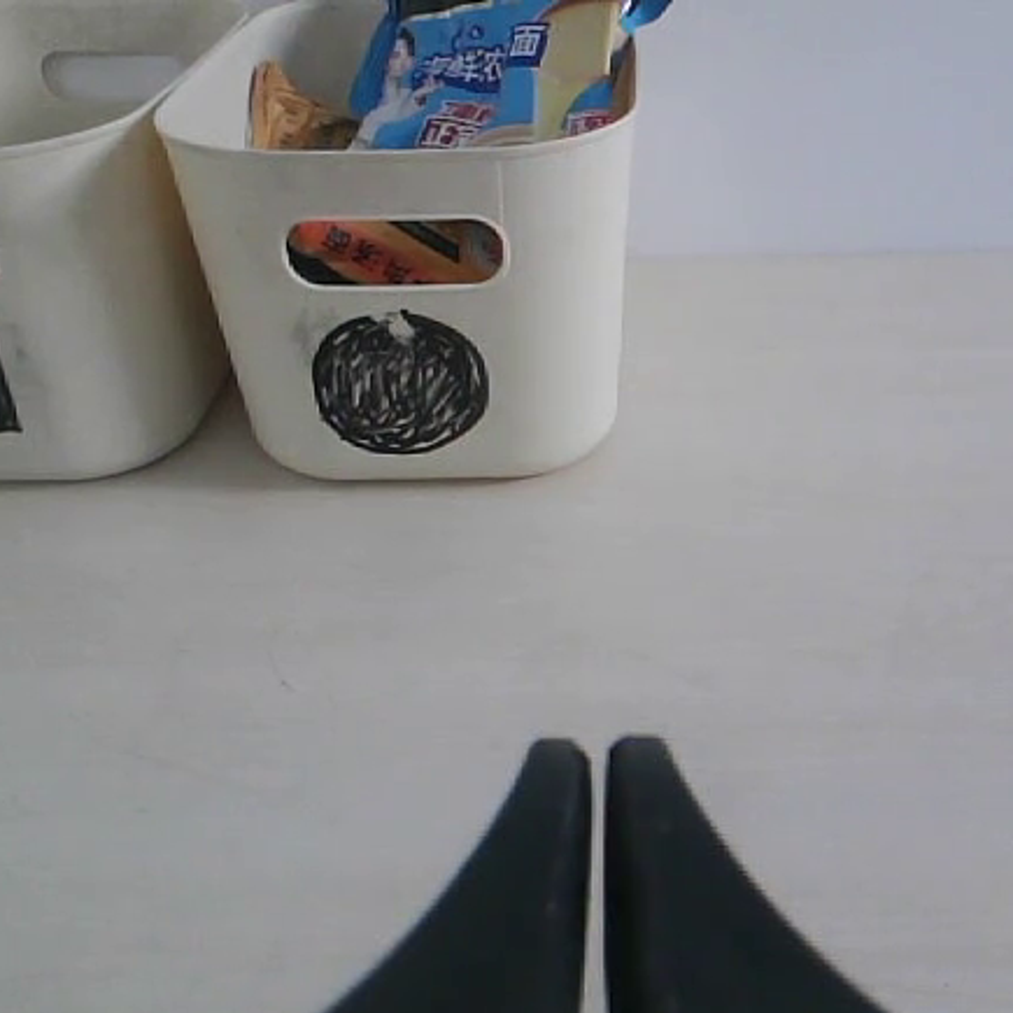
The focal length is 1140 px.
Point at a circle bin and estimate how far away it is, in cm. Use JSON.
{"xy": [515, 401], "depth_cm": 44.9}
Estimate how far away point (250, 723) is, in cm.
36.8
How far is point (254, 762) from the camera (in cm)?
35.4
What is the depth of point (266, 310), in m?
0.422
